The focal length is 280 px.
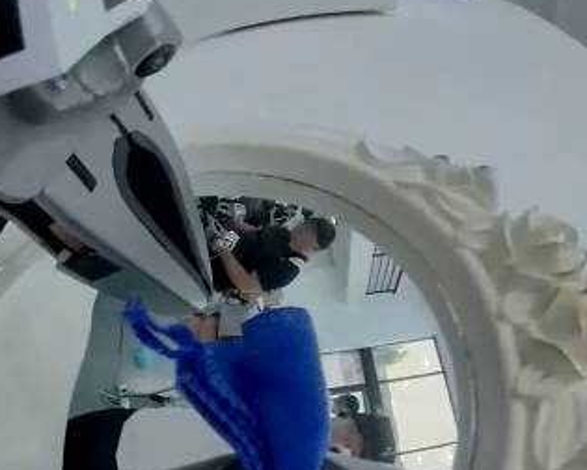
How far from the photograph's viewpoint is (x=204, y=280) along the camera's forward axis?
0.143 meters

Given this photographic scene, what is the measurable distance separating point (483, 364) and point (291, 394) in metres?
0.107

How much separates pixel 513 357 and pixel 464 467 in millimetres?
62

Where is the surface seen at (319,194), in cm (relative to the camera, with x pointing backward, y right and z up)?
(-25.0, 2.3, 3.5)

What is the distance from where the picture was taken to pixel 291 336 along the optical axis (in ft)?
0.291

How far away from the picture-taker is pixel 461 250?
14.9 centimetres

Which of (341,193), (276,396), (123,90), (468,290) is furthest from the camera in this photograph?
(341,193)

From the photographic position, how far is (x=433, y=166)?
0.184 m

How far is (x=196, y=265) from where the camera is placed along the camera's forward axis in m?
0.140

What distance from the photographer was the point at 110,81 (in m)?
0.082

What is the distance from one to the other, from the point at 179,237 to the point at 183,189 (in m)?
0.026

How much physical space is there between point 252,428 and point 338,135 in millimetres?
229

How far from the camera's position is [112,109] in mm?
100

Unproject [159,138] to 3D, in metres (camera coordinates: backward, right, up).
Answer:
(-0.133, -0.064, 0.049)

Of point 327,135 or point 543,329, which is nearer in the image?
point 543,329

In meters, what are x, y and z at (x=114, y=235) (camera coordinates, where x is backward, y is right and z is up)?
(-0.090, -0.062, 0.002)

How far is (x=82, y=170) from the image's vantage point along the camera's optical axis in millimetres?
81

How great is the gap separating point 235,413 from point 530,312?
13.9 centimetres

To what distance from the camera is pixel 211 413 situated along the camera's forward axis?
0.079m

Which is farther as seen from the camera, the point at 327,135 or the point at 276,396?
the point at 327,135

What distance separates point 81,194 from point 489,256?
18.3cm

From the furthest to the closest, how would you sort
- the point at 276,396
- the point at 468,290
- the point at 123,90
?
the point at 468,290
the point at 123,90
the point at 276,396

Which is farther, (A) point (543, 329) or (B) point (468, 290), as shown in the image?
(B) point (468, 290)
